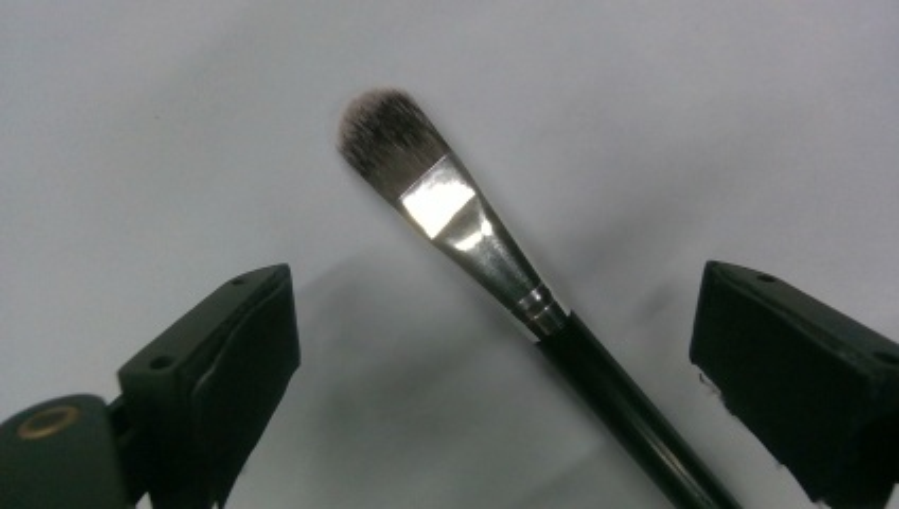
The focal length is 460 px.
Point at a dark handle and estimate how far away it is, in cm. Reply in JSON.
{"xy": [601, 380], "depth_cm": 10.5}
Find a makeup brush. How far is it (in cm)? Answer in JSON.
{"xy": [395, 149], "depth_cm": 10.8}
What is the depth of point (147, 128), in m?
0.114
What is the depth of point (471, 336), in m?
0.114
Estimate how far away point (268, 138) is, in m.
0.113
